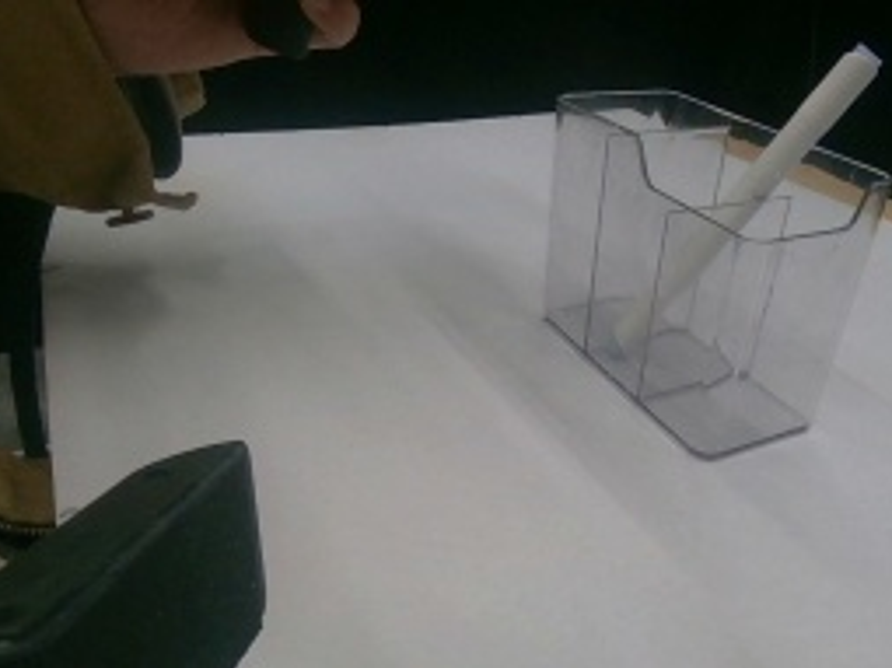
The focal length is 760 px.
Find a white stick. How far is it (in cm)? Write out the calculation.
Pixel: (851, 75)
Endpoints: (621, 344), (868, 54)
Size in the image = √((868 - 621)² + (344 - 54)²) = 381 px
Physical size ≈ 13.1 cm
Distance = focal length · physical size / size in the image = 760 · 13.1 / 381 = 26.1 cm
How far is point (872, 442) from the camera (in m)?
0.301
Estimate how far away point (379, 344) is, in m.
0.333
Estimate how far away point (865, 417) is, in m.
0.315
